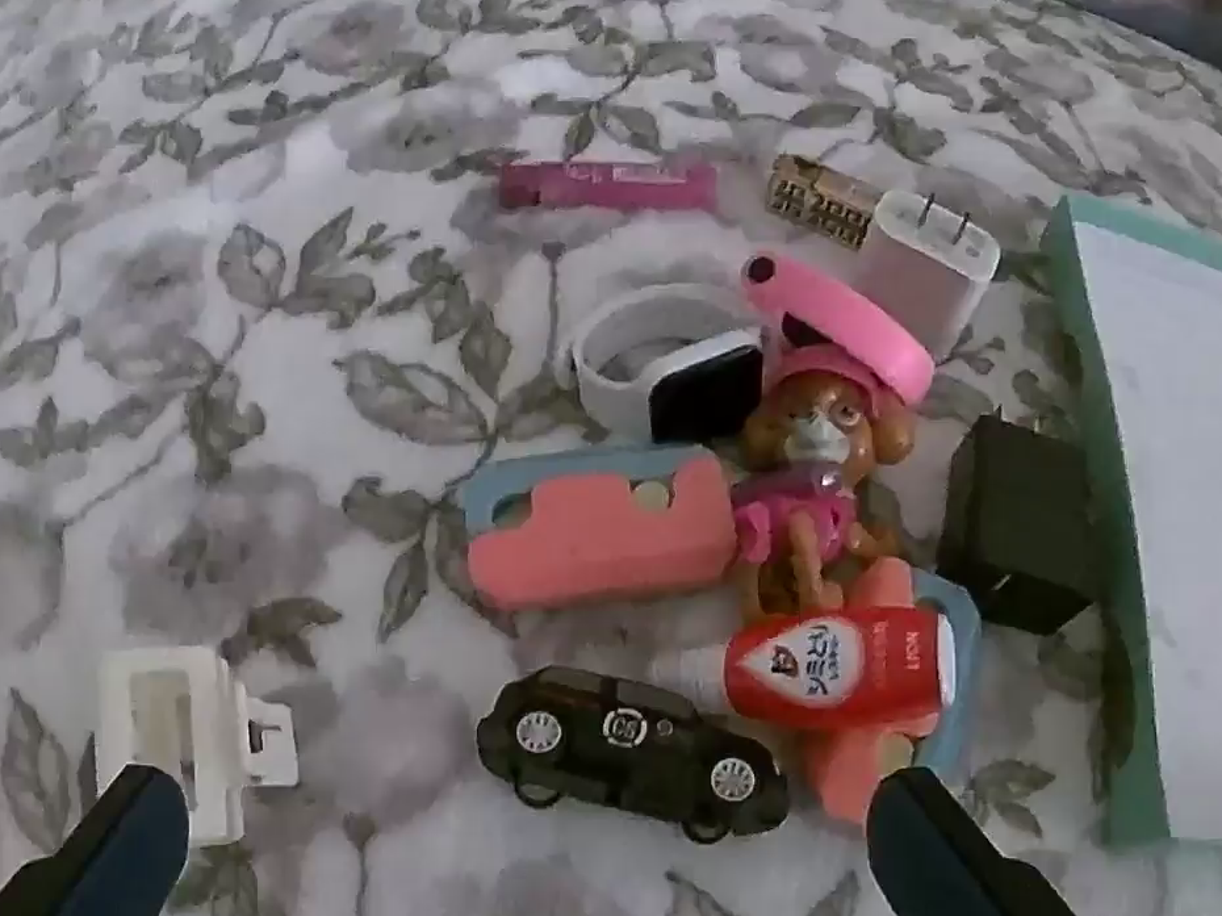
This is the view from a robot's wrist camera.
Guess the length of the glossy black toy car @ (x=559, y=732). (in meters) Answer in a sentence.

Along its longest axis, the glossy black toy car @ (x=559, y=732) measures 0.071 m.

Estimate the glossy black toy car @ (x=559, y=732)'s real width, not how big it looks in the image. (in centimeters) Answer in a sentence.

A gripper closing on the glossy black toy car @ (x=559, y=732) needs an opening of about 3.0 cm.

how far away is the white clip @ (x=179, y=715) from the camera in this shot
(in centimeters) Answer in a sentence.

In this image, the depth of the white clip @ (x=179, y=715) is roughly 19.2 cm.

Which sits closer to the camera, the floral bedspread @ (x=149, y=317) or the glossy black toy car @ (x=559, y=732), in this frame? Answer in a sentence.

Of the two, the floral bedspread @ (x=149, y=317) and the glossy black toy car @ (x=559, y=732), the one nearest the camera is the glossy black toy car.

